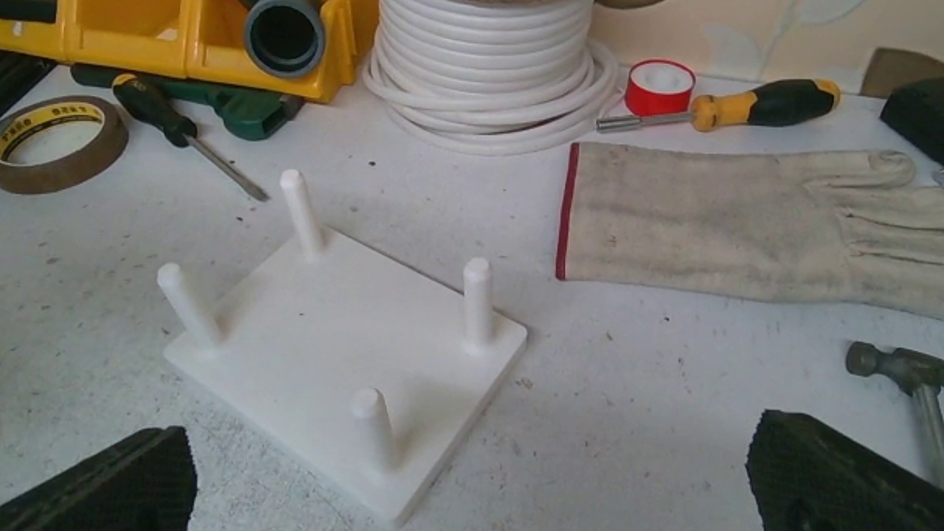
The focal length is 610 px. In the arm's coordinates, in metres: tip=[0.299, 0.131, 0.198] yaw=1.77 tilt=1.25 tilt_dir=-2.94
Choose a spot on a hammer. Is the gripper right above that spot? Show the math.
Hammer: at (918, 374)
Going straight down, the gripper lands: below the picture
Gap right in the picture ≈ 0.226 m
Gap up in the picture ≈ 0.122 m
Picture right, in the arm's axes = (cos(yaw), sin(yaw)) = (cos(1.77), sin(1.77)) = (-0.198, 0.980)
Picture up, in the arm's axes = (-sin(yaw), cos(yaw)) = (-0.980, -0.198)
Move = gap right * picture right + gap up * picture up = 0.226 * (-0.198, 0.980) + 0.122 * (-0.980, -0.198) = (-0.164, 0.197) m
Goal = tip + move = (0.299, 0.131) + (-0.164, 0.197) = (0.135, 0.328) m
Distance to move = sqrt((-0.164)^2 + 0.197^2) = 0.256 m
Lined up (within 0.02 m)? 0.256 >= 0.02, so no
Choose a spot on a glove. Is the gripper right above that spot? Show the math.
Glove: at (805, 227)
Going straight down, the gripper lands: below the picture
Gap right in the picture ≈ 0.202 m
Gap up in the picture ≈ 0.215 m
Picture right, in the arm's axes = (cos(yaw), sin(yaw)) = (cos(1.77), sin(1.77)) = (-0.198, 0.980)
Picture up, in the arm's axes = (-sin(yaw), cos(yaw)) = (-0.980, -0.198)
Move = gap right * picture right + gap up * picture up = 0.202 * (-0.198, 0.980) + 0.215 * (-0.980, -0.198) = (-0.251, 0.155) m
Goal = tip + move = (0.299, 0.131) + (-0.251, 0.155) = (0.048, 0.286) m
Distance to move = sqrt((-0.251)^2 + 0.155^2) = 0.295 m
Lined up (within 0.02 m)? 0.295 >= 0.02, so no
